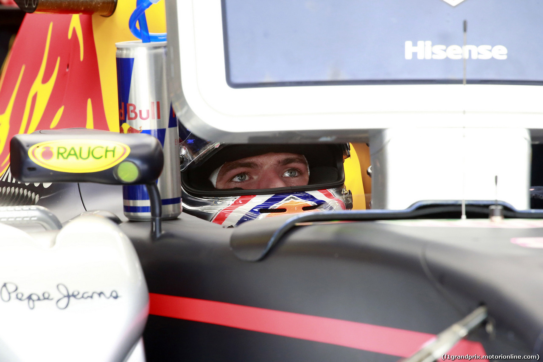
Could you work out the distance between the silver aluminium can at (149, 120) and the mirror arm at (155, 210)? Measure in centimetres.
13.0 centimetres
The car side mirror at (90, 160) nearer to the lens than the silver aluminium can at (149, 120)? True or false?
True
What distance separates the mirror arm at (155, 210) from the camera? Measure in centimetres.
100.6 centimetres
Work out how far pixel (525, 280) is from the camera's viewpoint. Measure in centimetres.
65.8 centimetres
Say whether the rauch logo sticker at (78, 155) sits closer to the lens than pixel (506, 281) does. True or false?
False
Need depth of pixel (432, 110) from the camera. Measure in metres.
0.875 metres
